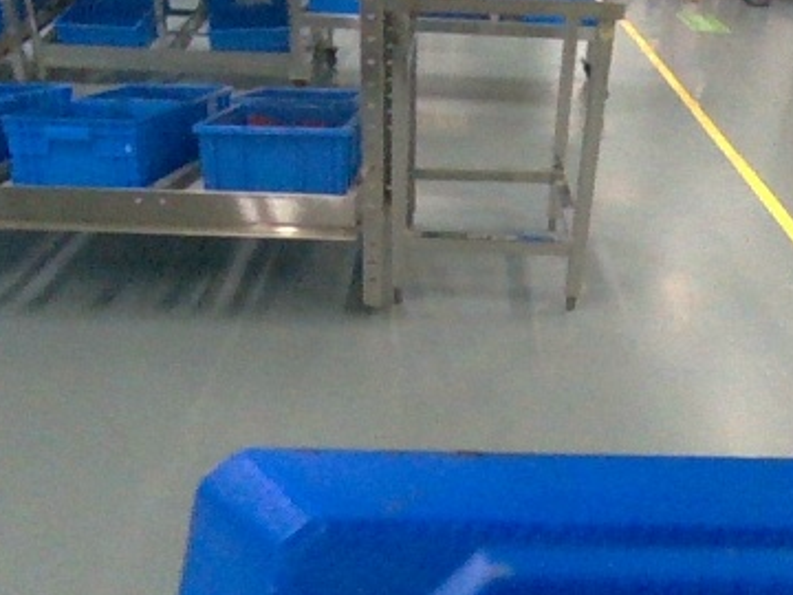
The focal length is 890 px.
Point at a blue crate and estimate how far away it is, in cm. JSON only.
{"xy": [274, 144], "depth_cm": 202.5}
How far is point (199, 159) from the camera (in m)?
2.348
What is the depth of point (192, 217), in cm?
206.6
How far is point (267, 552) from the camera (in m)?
0.074
